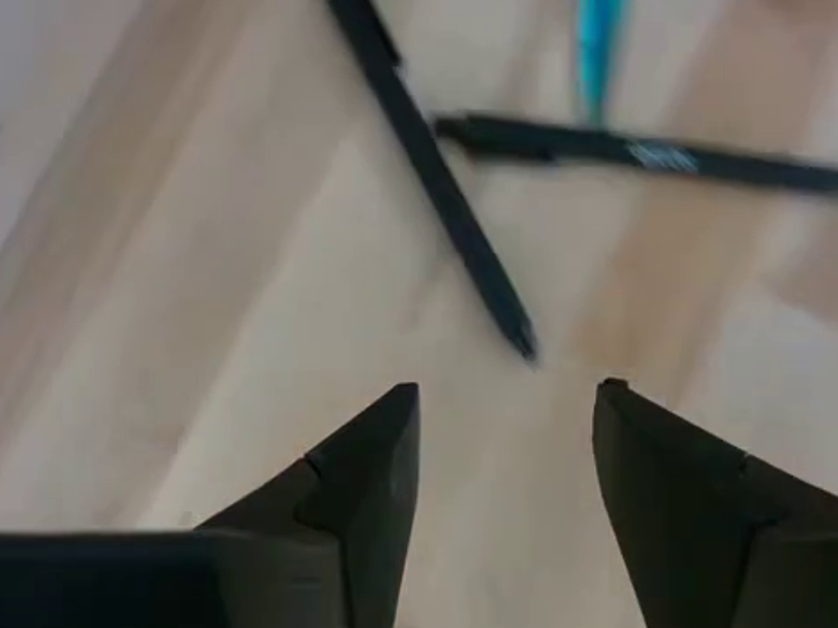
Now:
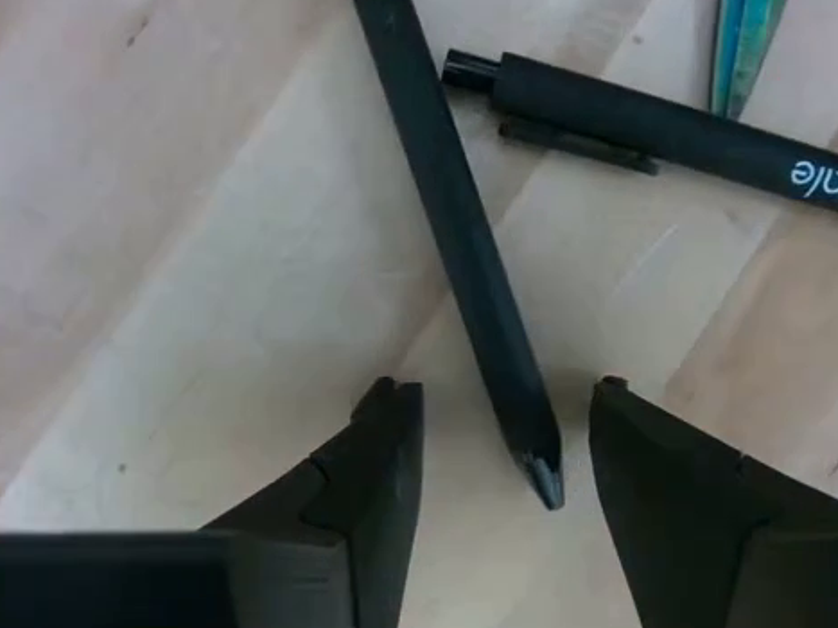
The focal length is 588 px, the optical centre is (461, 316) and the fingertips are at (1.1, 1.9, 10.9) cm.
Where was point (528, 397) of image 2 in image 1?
[504, 285]
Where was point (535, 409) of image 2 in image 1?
[508, 294]
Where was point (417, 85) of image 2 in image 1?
[420, 135]
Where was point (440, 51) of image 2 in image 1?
[429, 115]
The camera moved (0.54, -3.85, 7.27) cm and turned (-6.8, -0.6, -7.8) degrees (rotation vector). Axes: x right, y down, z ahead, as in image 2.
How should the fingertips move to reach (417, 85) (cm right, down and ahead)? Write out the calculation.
Same point in image 1: (420, 135)
Lens distortion: small
With the camera's turn undone = (420, 135) rotated by (6.8, 0.6, 7.8) degrees = (455, 52)
Parallax in x = 455 - 417 = 38 px
Pixels from centre = 455 - 461 = -6 px
Depth = (focal length * move right - pixels from centre * move ahead) / parallax = (588 * 0.54 - (-6) * 7.27) / 38 = (317.52 - (-43.62)) / 38 = 361.14 / 38 = 9.5 cm
Right of the camera = (x - centre x) * depth / focal length = (417 - 461) * 9.5 / 588 = -0.7 cm
Down from the camera = (y - centre y) * depth / focal length = (85 - 316) * 9.5 / 588 = -3.7 cm
Offset = (right, down, depth) - fingertips = (-0.7, -3.7, 9.5) - (1.1, 1.9, 10.9) = (-1.8, -5.6, -1.4) cm
Between the fingers? no
